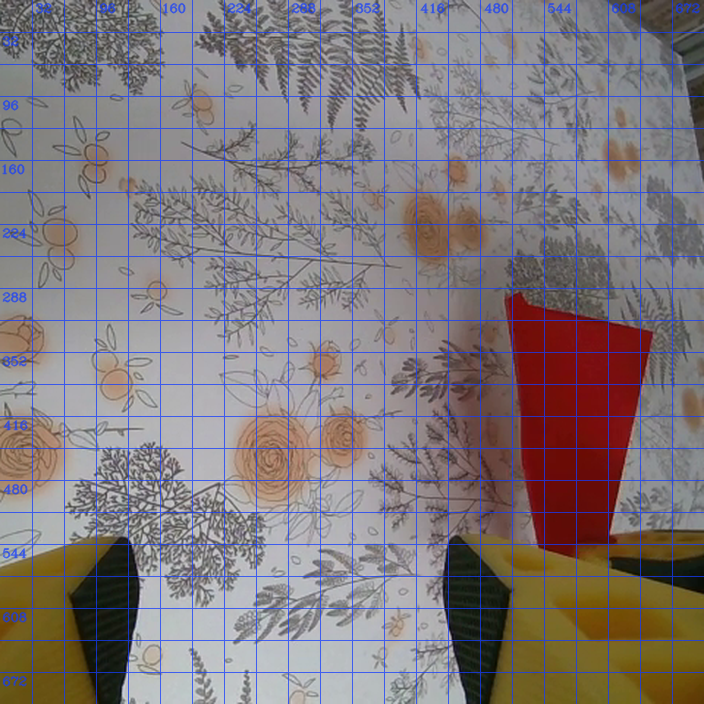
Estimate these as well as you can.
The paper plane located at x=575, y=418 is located 0.257 metres from the end effector's fingertips.
